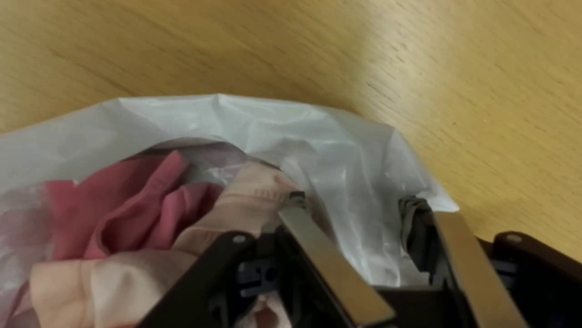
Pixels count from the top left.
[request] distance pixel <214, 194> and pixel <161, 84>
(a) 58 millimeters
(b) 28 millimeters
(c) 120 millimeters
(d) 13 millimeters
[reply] (a) 58 millimeters
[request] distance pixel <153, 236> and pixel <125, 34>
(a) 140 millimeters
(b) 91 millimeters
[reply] (b) 91 millimeters
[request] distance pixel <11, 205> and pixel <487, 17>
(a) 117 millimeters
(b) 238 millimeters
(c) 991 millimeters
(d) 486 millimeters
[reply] (b) 238 millimeters
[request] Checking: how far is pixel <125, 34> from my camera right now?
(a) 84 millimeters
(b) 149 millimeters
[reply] (b) 149 millimeters
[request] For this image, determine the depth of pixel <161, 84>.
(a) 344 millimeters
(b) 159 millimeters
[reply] (b) 159 millimeters
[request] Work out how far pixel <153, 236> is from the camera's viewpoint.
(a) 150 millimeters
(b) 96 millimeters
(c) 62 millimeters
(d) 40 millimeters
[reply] (a) 150 millimeters
